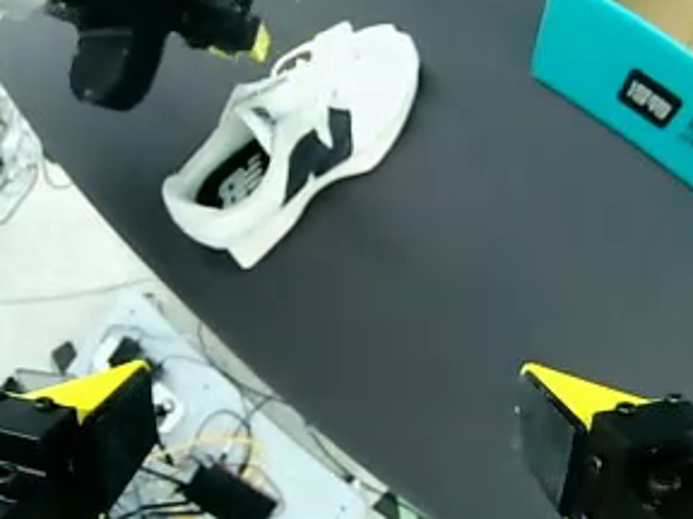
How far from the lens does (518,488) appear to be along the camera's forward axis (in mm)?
409

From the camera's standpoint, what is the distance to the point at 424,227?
47.7 centimetres

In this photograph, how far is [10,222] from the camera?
4.891ft

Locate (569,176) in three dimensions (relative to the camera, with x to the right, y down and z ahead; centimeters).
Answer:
(22.0, -7.7, 46.4)

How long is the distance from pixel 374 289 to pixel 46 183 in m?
1.486

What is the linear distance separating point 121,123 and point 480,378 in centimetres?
49.4

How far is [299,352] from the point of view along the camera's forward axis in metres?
0.469

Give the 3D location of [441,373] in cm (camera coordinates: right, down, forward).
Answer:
(8.4, 10.4, 44.5)

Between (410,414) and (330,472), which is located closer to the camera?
(410,414)

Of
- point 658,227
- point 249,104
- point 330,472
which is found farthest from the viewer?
point 330,472

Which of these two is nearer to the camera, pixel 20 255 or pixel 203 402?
pixel 203 402

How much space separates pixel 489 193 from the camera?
1.557 ft

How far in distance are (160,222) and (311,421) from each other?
0.262m

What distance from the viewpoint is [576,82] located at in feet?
1.468

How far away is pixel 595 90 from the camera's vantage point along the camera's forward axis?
435 millimetres

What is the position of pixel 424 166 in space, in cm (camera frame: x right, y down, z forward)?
(7.7, -9.0, 49.1)

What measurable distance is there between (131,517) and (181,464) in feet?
0.636

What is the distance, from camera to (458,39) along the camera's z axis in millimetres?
519

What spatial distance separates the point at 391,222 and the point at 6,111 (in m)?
1.867

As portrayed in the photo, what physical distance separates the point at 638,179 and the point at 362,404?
13.75 inches

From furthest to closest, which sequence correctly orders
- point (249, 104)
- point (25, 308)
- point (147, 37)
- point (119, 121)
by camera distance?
point (25, 308), point (119, 121), point (249, 104), point (147, 37)

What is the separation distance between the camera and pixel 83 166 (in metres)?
0.561
